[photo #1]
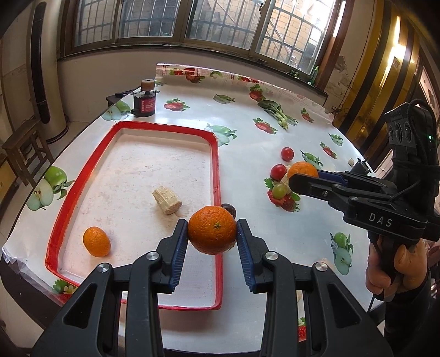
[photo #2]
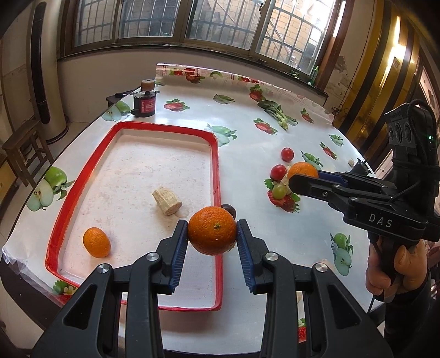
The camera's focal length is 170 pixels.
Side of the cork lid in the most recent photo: left.
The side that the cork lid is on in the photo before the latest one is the left.
